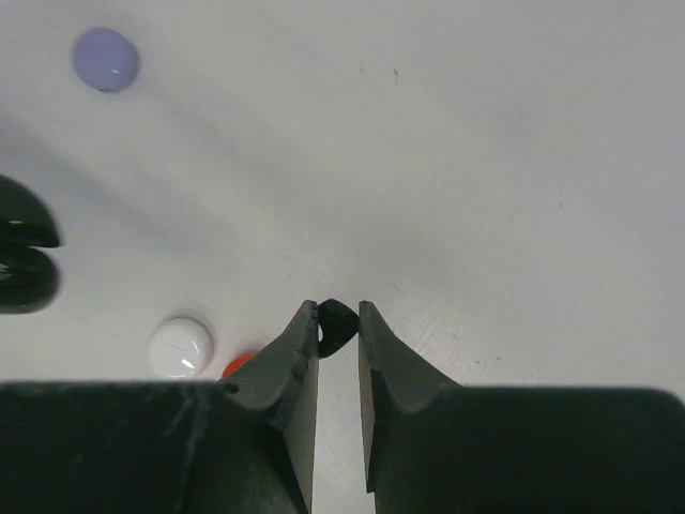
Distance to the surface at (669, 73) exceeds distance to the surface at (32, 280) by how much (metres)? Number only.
0.202
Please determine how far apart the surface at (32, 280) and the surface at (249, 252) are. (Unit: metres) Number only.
0.206
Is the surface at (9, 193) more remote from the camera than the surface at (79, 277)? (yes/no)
no
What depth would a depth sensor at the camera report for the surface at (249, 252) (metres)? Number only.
0.338
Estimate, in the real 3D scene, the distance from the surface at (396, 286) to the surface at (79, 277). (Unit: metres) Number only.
0.261
